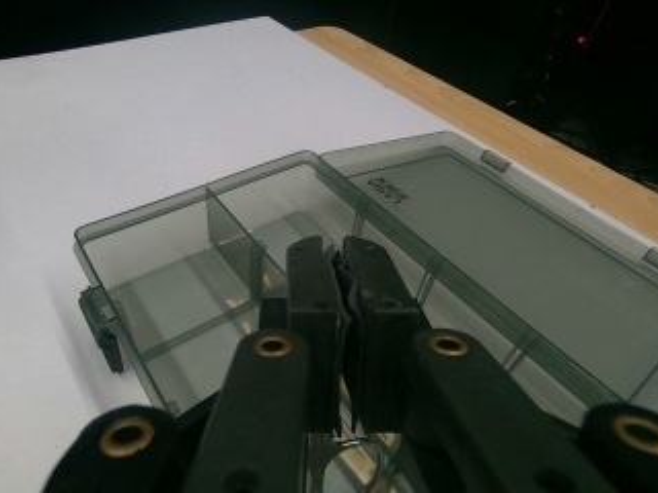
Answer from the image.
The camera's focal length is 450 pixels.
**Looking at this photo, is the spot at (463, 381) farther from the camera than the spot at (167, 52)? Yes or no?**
no

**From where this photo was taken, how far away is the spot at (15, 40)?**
around 49.3 cm

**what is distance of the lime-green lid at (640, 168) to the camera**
lime-green lid not visible

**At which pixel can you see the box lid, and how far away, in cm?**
(525, 255), 26.3 cm

